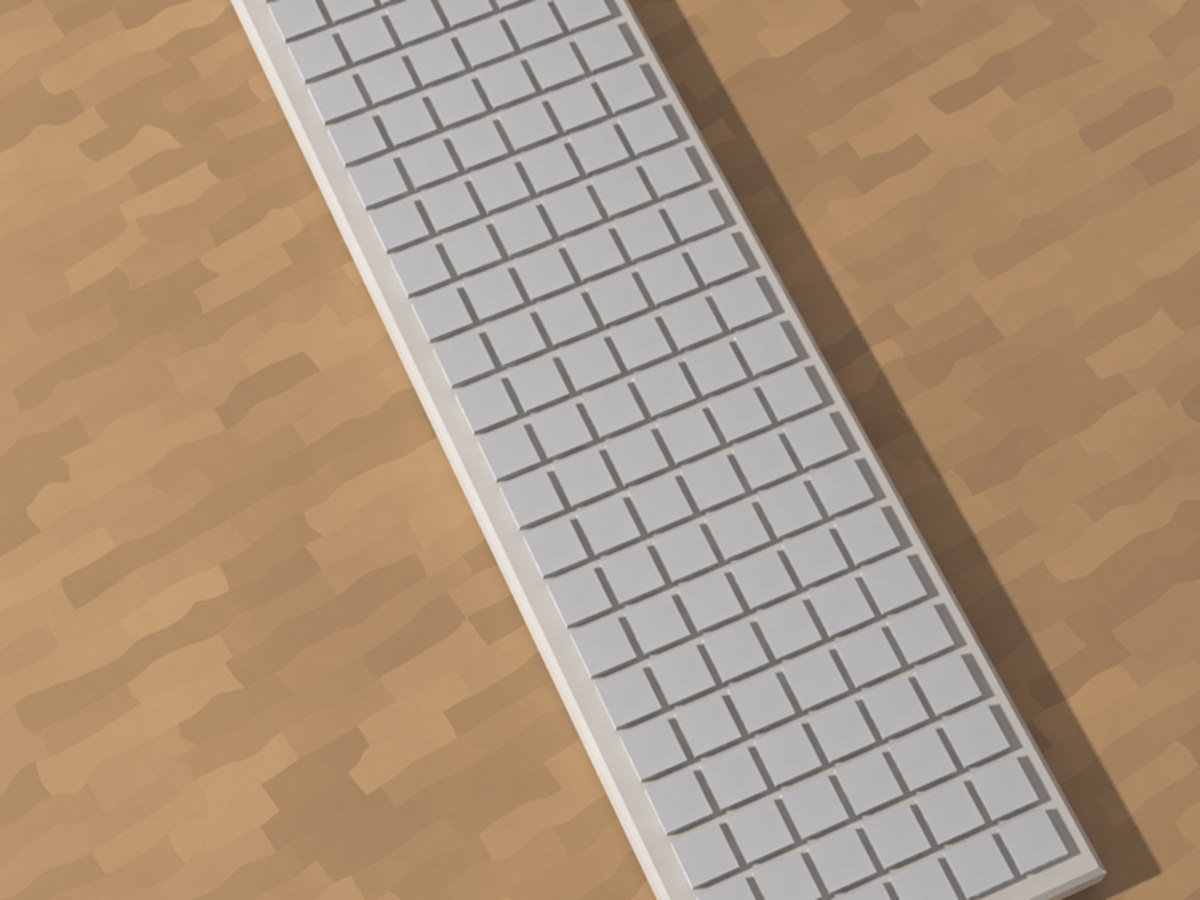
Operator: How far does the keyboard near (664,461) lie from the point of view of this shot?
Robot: 887 millimetres
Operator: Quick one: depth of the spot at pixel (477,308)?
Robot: 911 millimetres
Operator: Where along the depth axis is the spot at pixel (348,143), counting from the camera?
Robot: 938 millimetres
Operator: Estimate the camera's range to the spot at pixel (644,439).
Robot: 890 millimetres
